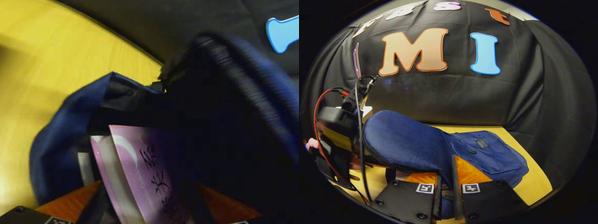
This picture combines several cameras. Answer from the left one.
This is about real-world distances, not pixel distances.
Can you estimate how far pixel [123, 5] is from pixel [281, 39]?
399 mm.
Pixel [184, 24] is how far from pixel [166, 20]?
42 mm.
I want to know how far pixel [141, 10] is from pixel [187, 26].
110 mm.
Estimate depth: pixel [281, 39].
287 mm.
